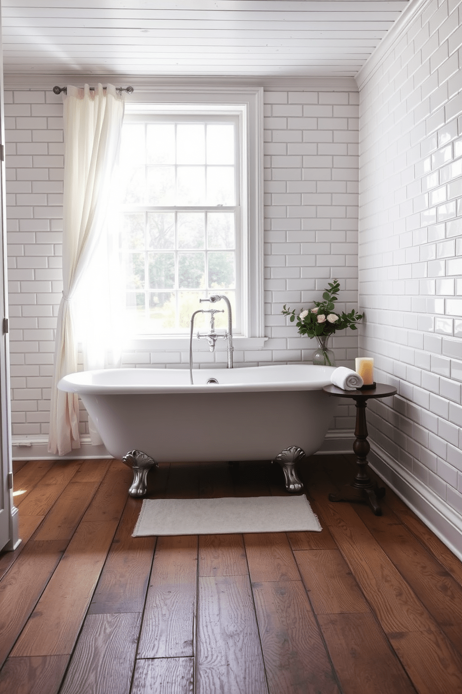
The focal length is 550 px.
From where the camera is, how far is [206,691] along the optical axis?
1.67 meters

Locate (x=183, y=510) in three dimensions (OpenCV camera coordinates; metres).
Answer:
(-0.27, 0.93, 3.14)

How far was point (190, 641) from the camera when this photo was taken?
1.92 m

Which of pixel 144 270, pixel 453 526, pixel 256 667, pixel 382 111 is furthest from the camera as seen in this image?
pixel 144 270

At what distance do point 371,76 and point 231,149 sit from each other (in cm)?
113

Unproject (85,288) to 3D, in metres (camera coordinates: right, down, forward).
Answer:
(-1.07, -0.43, 4.07)

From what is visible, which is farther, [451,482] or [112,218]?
[112,218]

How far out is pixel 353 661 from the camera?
180 centimetres

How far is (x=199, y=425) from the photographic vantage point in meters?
3.28

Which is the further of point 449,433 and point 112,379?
point 112,379

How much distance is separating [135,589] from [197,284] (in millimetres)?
2546

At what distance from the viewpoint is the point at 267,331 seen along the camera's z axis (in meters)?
4.25

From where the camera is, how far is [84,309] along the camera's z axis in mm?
4082

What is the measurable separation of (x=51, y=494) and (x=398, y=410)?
224cm

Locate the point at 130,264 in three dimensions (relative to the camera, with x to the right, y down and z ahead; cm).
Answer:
(-79, -65, 433)

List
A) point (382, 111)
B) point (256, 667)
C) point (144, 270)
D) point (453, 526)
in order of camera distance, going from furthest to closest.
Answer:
point (144, 270), point (382, 111), point (453, 526), point (256, 667)

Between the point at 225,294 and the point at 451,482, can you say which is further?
the point at 225,294

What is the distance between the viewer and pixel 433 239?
9.41 ft

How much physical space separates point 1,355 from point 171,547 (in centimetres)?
123

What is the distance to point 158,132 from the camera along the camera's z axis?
14.0ft

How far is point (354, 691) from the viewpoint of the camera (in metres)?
1.66

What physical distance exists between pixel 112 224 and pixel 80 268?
43cm

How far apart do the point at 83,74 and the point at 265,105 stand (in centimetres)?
136
